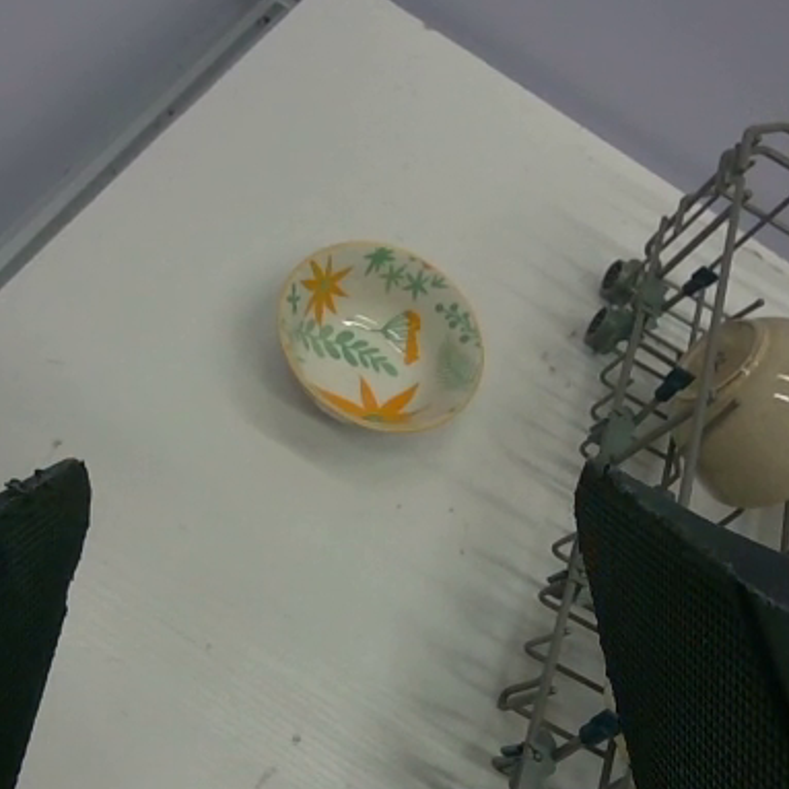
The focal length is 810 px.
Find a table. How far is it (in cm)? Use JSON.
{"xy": [169, 565], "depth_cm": 40.8}
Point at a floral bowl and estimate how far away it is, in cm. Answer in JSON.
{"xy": [382, 338], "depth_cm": 49.3}
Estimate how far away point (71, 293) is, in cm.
45.8
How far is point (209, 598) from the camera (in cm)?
40.7
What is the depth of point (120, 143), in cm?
52.4
